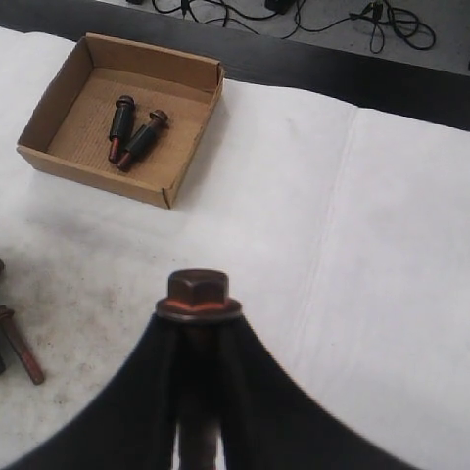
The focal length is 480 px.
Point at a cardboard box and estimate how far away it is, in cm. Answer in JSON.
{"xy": [95, 176], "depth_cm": 44.3}
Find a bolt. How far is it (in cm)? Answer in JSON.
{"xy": [198, 295], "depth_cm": 11.2}
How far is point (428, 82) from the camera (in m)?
0.497
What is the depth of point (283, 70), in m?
0.519
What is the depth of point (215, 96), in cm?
46.7
